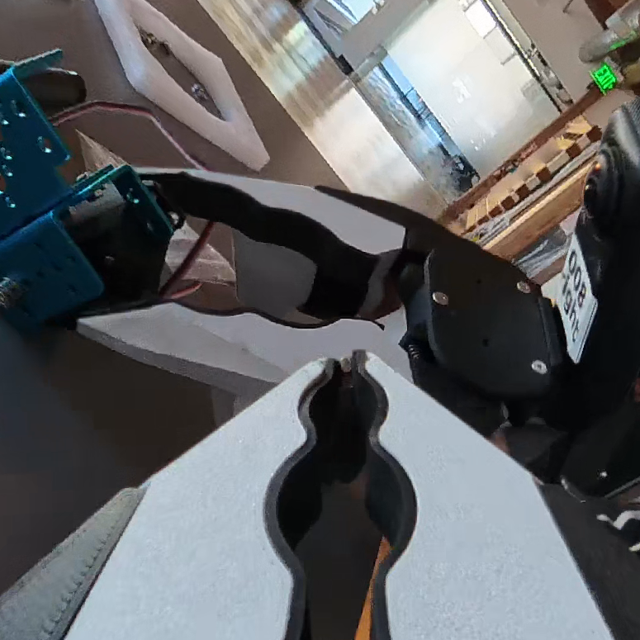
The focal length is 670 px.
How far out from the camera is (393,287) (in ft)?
0.861

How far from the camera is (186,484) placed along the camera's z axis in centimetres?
9.5

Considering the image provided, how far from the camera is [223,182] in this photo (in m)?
0.241

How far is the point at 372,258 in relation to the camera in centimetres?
24.8

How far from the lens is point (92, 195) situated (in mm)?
203

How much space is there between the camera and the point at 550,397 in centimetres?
23.4

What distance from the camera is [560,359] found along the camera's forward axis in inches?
9.40
